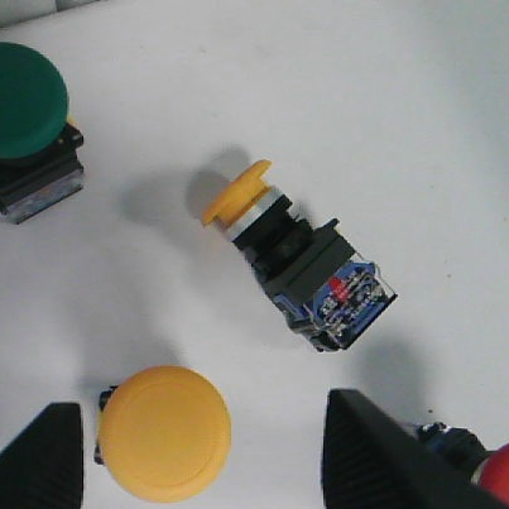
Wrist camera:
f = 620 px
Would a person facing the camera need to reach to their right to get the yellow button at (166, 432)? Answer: yes
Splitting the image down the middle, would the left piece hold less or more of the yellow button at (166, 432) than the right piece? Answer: more
